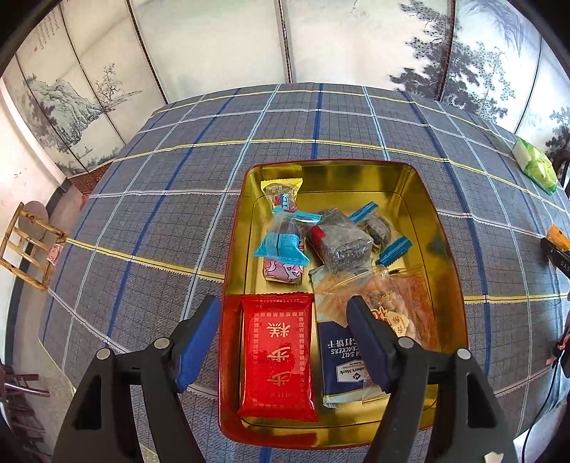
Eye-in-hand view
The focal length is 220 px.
Need depth of the gold tin @ x=442, y=249 from the camera. Give it in cm. Answer in JSON.
Answer: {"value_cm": 15.0}
Depth comparison between pixel x=260, y=187 and the counter @ x=160, y=213: which is farther? Answer in JSON.
Answer: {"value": "counter @ x=160, y=213"}
dist the gold tin @ x=442, y=249 to the counter @ x=160, y=213, in cm? Answer in JSON.
Answer: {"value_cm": 32.4}
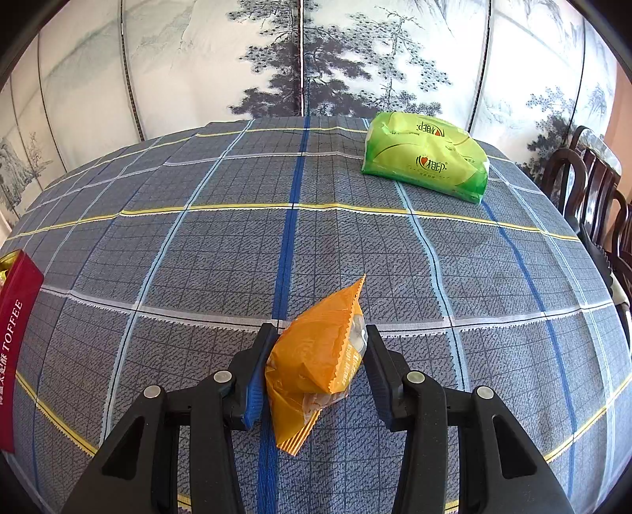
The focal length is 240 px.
Need depth of the table @ x=395, y=253 from the camera. Give it in cm. Answer in JSON.
Answer: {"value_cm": 16.7}
Depth comparison between the orange snack bag @ x=320, y=356 and the green tissue pack @ x=427, y=162: which is farther? Answer in JSON.
Answer: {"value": "green tissue pack"}
dist the table @ x=395, y=253 to pixel x=509, y=214, in cm? Answer in JSON.
Answer: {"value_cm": 18.1}
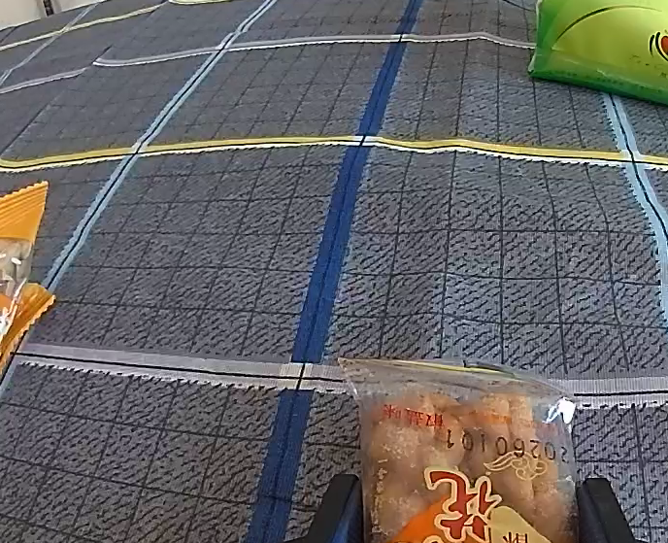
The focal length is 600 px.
Need depth of pixel x=152, y=400 from the camera. Give it in cm. Answer in JSON.
Answer: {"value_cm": 15.7}
Depth comparison between pixel x=638, y=149 and pixel x=510, y=266: which is farther? Answer in JSON.
Answer: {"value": "pixel x=638, y=149"}
dist pixel x=481, y=154 to pixel x=510, y=266, in cm? Answer in JSON.
Answer: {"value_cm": 6.2}
